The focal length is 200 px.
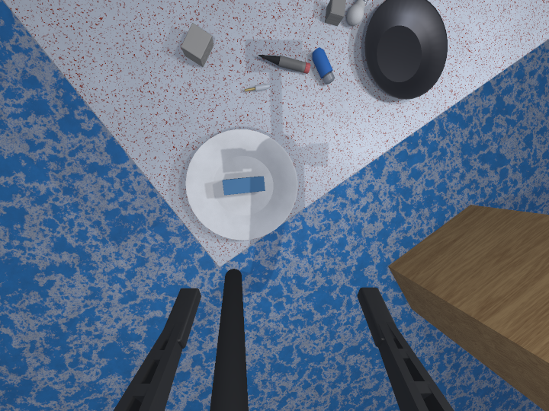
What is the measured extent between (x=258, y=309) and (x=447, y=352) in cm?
151.4

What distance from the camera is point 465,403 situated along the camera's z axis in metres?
1.62

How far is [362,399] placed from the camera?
140.9cm

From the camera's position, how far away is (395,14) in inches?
13.66

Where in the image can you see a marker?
(288, 63)

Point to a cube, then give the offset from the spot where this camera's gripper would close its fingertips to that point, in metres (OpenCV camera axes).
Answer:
[335,11], offset (0.093, -0.353, 0.212)

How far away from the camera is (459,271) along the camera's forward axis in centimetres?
100.0

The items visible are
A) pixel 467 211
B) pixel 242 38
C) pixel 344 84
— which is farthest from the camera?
pixel 467 211

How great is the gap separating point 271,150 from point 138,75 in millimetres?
227

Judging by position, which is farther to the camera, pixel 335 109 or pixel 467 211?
pixel 467 211

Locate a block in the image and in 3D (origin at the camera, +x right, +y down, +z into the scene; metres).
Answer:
(243, 185), at (-0.050, -0.033, 0.322)

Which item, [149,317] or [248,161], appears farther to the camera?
[149,317]

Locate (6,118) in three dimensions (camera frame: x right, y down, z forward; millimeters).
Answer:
(-1098, -358, 818)

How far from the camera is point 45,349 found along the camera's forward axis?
97.7 cm

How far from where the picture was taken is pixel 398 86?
37.1 centimetres

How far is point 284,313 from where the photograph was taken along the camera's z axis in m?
1.19

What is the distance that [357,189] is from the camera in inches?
45.59

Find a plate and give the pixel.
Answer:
(236,163)

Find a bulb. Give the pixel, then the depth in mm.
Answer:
(356, 12), 321 mm

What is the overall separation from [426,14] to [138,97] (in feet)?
1.67

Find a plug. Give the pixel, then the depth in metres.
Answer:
(258,87), 0.327 metres

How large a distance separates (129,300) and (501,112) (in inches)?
95.86

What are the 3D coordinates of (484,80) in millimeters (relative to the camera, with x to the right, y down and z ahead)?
(434, -259, 412)
